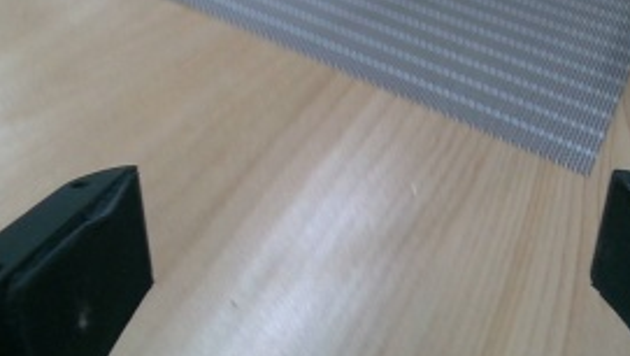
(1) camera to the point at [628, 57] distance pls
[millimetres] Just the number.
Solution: 235
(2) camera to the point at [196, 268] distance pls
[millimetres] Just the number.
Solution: 169
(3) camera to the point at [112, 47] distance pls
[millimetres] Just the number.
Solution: 241
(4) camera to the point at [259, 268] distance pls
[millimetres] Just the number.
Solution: 169
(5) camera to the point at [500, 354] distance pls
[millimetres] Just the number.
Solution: 149
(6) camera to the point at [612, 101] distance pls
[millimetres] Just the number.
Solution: 216
